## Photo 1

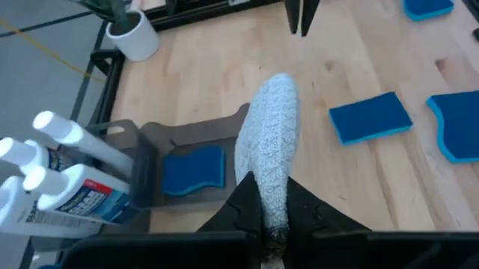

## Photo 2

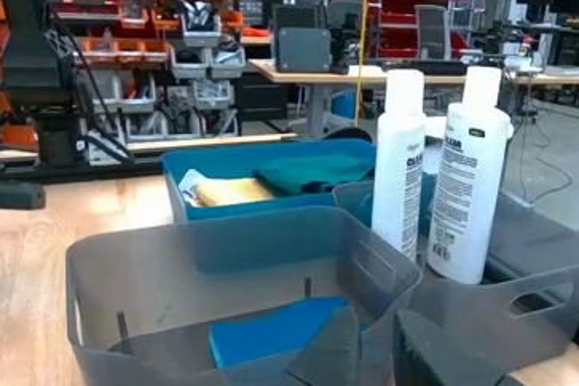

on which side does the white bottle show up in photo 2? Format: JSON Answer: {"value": "right"}
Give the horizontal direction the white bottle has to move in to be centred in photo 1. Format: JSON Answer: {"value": "right"}
